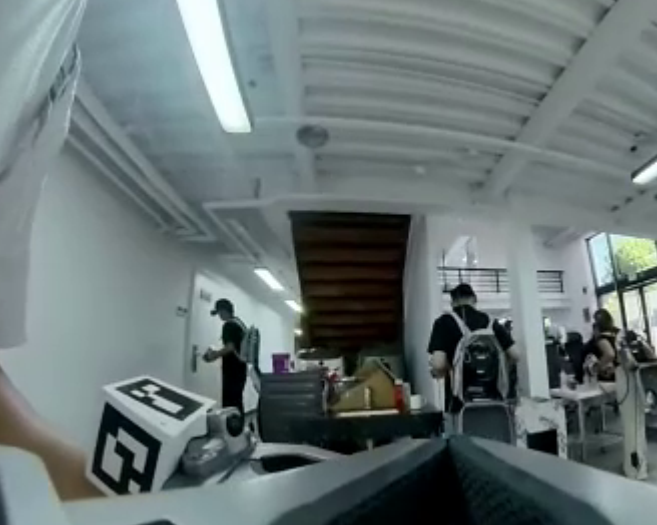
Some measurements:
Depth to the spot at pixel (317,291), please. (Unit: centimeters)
around 389 centimeters
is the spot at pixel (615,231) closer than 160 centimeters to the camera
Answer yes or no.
no
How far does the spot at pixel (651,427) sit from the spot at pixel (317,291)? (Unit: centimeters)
around 464 centimeters
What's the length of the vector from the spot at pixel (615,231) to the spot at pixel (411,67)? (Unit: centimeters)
around 320 centimeters
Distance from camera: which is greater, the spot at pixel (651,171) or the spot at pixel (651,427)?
the spot at pixel (651,427)
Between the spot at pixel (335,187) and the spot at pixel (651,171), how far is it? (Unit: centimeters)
around 271 centimeters
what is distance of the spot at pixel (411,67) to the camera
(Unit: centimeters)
around 166 centimeters
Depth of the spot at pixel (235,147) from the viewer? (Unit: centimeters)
around 258 centimeters
